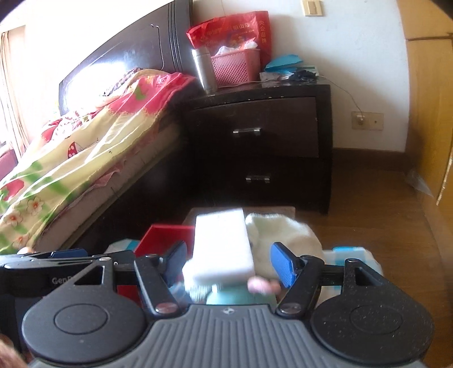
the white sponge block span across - 0.059 meters
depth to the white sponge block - 0.203 meters
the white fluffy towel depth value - 0.267 meters
